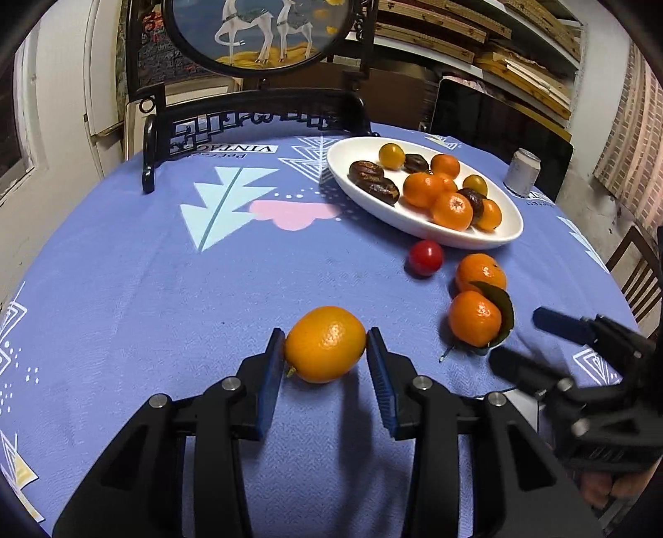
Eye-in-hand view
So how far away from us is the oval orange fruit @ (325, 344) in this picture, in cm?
roughly 10.9 centimeters
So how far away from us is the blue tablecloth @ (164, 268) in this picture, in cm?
roughly 17.3 centimeters
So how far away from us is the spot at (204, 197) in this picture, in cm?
roughly 24.5 centimeters
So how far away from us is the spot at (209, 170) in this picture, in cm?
roughly 29.1 centimeters
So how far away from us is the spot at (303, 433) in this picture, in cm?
roughly 11.2 centimeters
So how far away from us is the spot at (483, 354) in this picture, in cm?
roughly 15.4 centimeters
